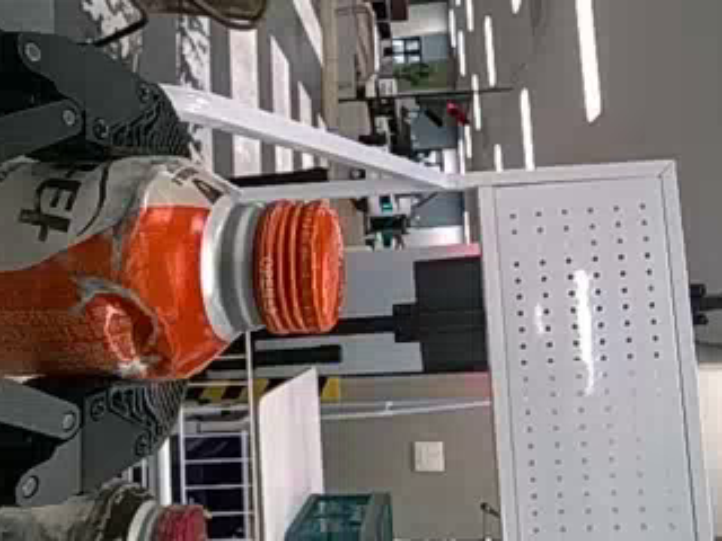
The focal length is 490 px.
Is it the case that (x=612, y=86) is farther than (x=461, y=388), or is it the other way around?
(x=612, y=86)

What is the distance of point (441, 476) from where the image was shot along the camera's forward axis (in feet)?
6.622

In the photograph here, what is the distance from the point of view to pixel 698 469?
44.9 centimetres

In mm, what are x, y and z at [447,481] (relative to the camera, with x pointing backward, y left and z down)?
(-2011, -359, 872)

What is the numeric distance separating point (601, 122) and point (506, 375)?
3.763 m

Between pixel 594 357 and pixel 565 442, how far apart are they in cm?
8.6

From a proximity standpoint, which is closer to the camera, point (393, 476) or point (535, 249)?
point (535, 249)

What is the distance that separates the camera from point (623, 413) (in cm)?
45.8

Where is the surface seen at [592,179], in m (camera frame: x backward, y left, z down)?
(-0.473, -0.226, -0.089)

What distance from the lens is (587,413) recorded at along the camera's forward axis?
0.462 meters

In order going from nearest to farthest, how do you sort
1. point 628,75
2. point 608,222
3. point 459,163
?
point 608,222, point 628,75, point 459,163

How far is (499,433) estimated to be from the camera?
469 millimetres

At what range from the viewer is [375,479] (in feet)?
6.796

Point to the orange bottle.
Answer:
(152, 280)

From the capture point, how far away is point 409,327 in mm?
1373

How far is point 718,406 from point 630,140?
1937 mm

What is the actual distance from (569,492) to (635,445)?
0.250 feet

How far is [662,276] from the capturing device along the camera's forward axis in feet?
1.515
